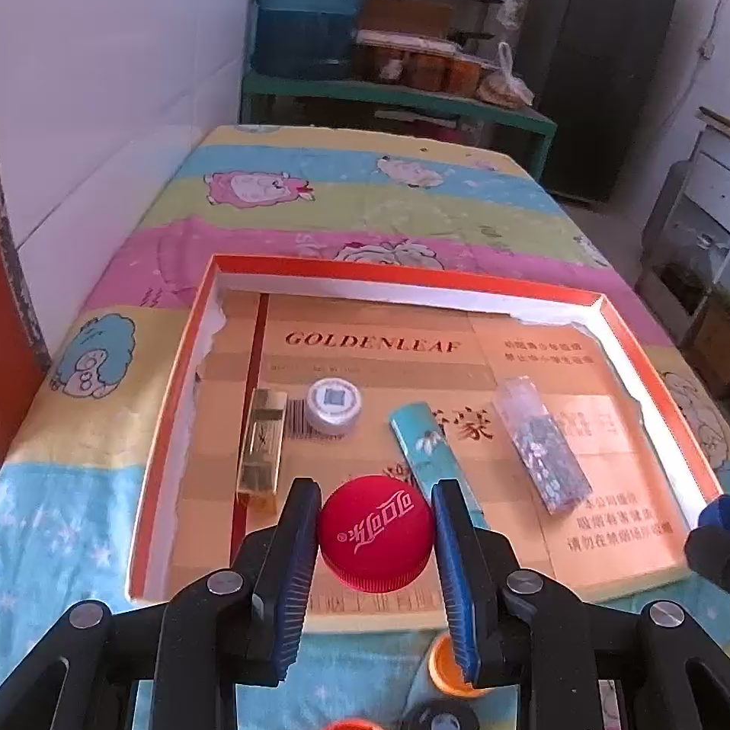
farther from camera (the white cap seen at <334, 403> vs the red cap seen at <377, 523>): The white cap
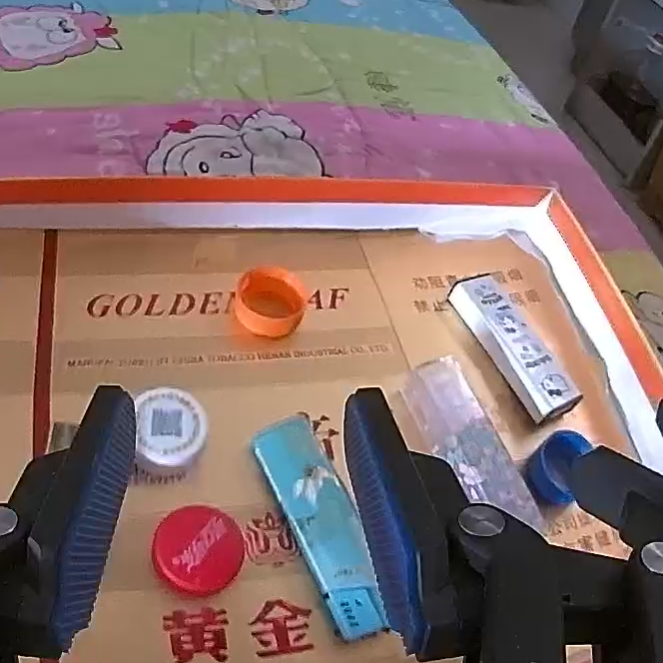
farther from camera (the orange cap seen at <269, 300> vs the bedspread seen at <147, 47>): The bedspread
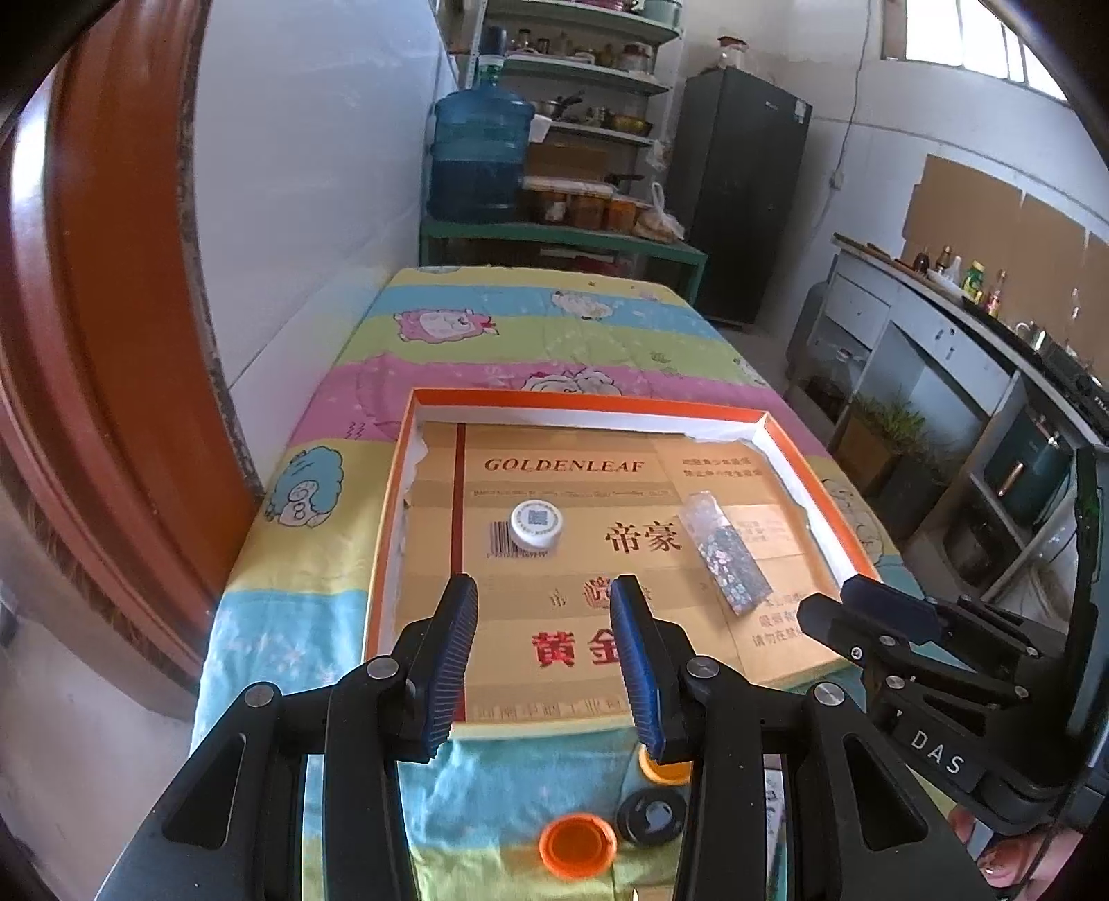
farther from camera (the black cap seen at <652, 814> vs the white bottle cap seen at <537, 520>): The white bottle cap
